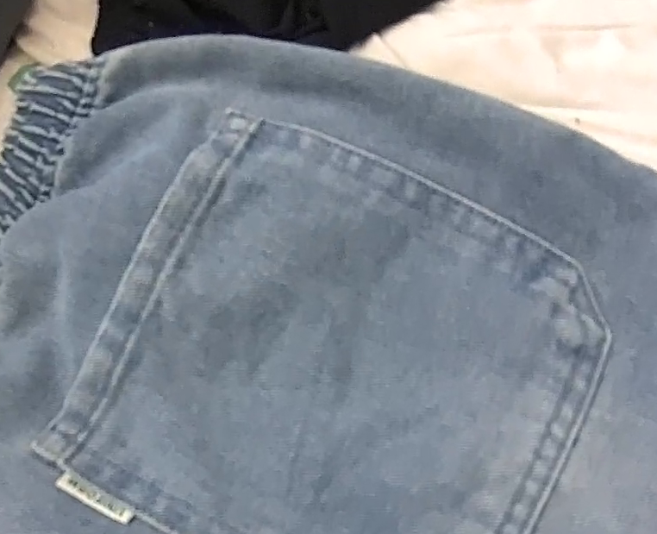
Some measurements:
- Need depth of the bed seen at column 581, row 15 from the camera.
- 29.3cm.
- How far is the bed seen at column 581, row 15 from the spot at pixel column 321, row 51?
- 15.0cm.
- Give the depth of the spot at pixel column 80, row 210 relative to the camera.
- 22.8cm.
